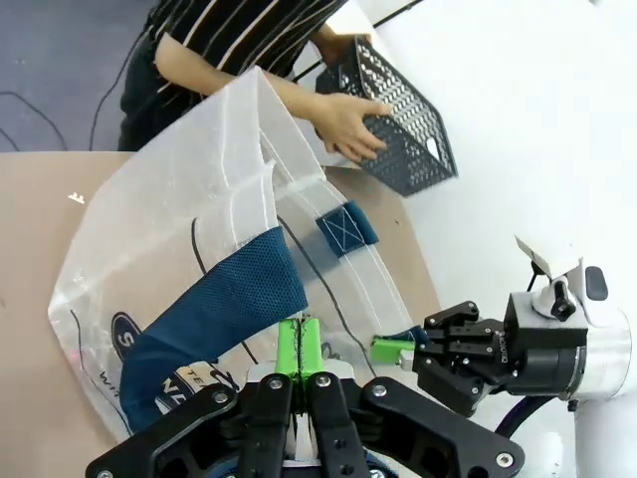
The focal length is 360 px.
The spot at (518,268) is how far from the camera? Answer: Approximately 1.106 m
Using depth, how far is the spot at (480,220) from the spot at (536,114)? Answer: Approximately 0.421 m
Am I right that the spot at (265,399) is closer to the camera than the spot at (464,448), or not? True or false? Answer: False
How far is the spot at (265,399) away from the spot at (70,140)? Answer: Approximately 1.552 m
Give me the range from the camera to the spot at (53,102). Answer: Approximately 1.119 m
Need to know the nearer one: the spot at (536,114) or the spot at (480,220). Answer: The spot at (536,114)
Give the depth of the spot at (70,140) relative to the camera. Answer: Approximately 1.150 m
